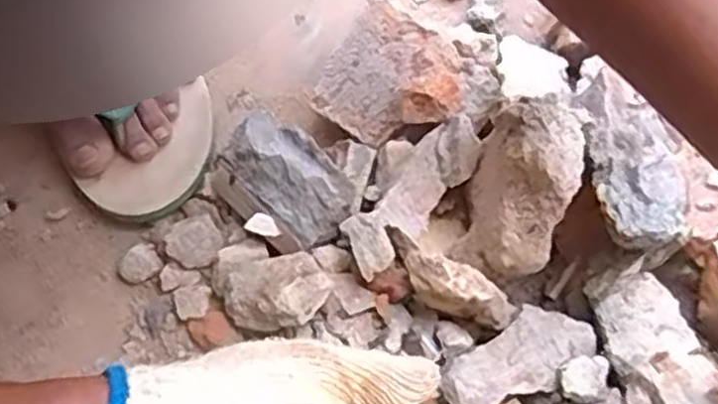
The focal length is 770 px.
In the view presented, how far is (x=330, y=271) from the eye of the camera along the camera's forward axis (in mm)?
478

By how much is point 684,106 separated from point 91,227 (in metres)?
0.37

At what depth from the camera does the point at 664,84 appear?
33.6cm

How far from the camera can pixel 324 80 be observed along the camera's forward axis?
531 millimetres

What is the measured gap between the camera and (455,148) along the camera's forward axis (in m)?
0.50

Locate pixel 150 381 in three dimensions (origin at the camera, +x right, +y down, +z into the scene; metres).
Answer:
(-0.077, 0.065, 0.276)

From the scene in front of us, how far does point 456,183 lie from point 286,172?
111 mm

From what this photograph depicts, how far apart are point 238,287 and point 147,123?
0.434ft

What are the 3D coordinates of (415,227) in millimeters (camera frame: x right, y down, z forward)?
(33, 16, 481)

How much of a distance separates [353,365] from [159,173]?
0.818 feet

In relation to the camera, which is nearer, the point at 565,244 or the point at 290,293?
the point at 290,293

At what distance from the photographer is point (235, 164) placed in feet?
1.62

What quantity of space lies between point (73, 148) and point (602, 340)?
0.36 metres

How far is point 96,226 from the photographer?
51.8 cm

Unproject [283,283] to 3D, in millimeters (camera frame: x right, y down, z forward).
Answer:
(-46, 49, 458)

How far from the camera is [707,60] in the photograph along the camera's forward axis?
315 mm

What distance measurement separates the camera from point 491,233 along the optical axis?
0.47 meters

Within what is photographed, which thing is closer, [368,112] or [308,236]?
[308,236]

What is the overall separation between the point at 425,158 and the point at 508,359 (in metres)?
0.14

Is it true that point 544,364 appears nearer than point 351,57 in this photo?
Yes

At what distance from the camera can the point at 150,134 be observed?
0.52m
